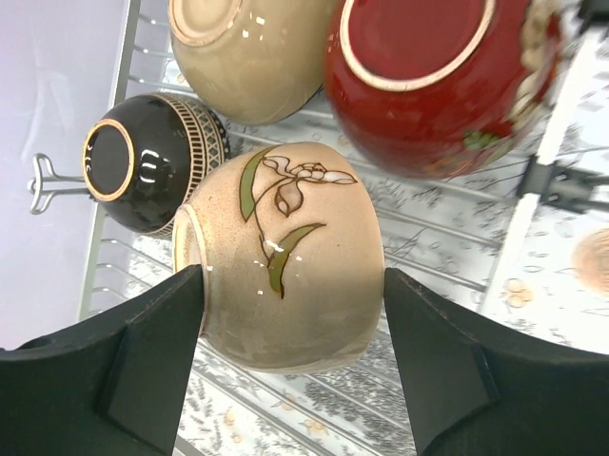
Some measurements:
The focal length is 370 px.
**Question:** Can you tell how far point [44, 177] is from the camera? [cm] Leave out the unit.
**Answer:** 26.7

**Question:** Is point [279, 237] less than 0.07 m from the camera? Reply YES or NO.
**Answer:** NO

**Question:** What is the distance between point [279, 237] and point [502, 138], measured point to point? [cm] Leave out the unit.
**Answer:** 11.0

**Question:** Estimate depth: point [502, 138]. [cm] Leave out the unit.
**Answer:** 16.4

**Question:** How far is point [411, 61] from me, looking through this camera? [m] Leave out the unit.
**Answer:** 0.144

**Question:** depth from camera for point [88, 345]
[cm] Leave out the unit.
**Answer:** 7.1

